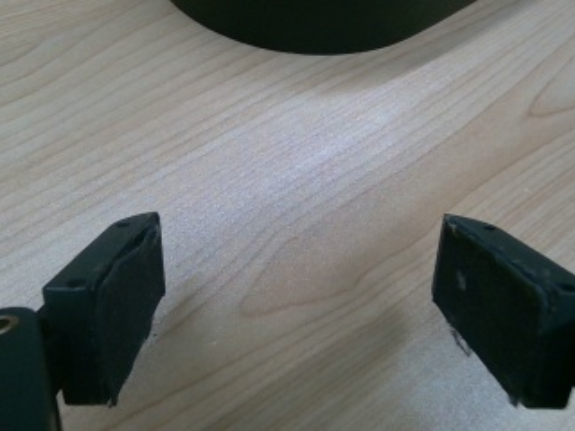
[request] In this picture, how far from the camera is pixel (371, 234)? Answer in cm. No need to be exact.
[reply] 12
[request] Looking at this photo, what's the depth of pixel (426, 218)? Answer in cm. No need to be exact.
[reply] 13
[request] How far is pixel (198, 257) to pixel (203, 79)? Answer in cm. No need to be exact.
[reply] 7
